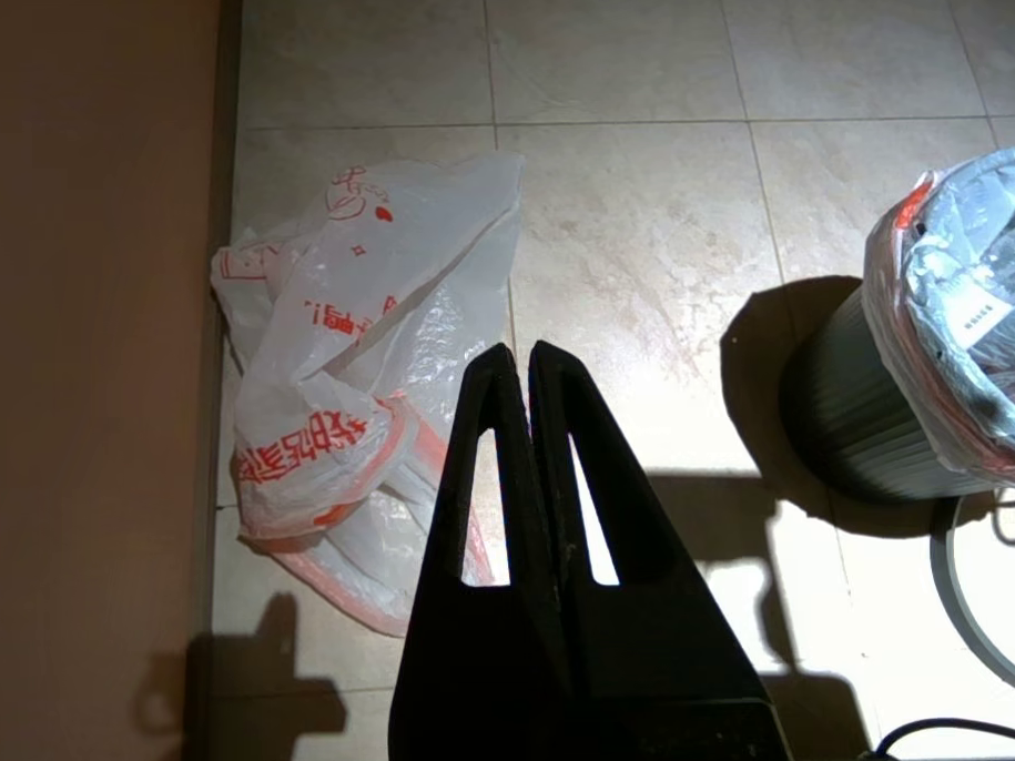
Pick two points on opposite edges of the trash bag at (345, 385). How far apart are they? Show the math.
Physical size ≈ 40.5 cm
Endpoints: (318, 591), (376, 165)
Size in pixels = √((376 - 318)² + (591 - 165)²) = 430 px
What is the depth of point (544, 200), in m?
0.91
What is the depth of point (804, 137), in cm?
97.5
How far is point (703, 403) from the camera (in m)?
0.82
